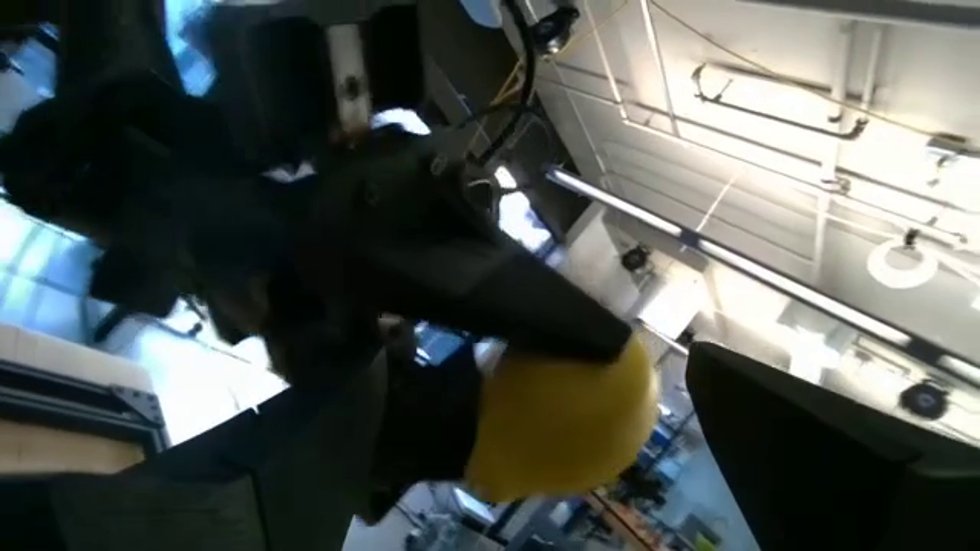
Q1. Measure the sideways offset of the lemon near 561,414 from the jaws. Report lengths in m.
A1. 0.003 m to the right to line up with the lemon near 561,414.

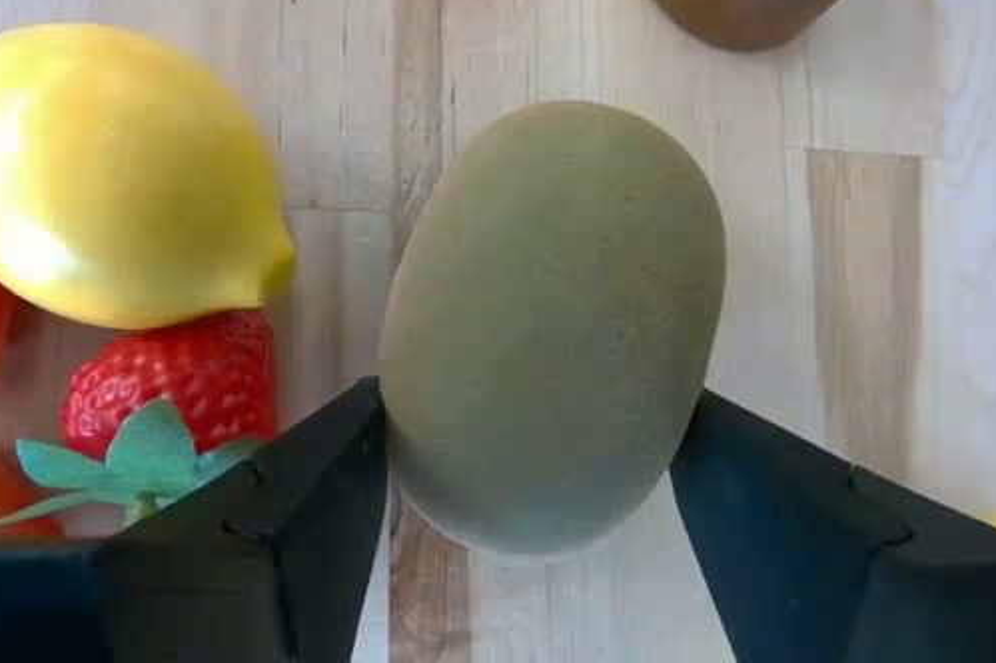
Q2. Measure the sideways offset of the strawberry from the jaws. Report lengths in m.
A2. 0.052 m to the left to line up with the strawberry.

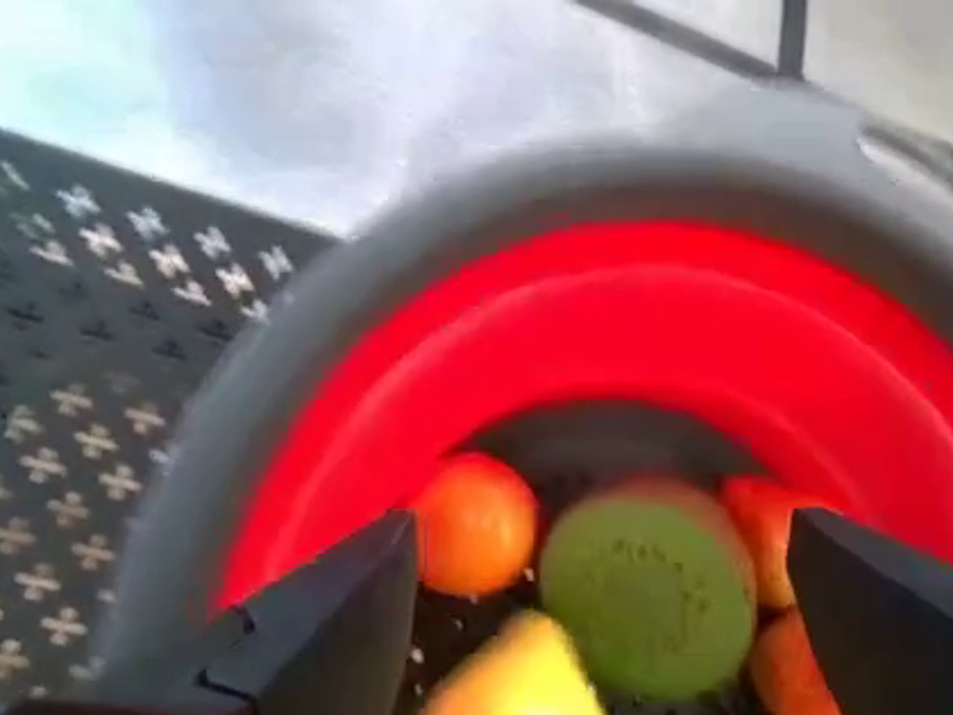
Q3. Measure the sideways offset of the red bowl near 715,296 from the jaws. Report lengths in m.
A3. 0.026 m to the right to line up with the red bowl near 715,296.

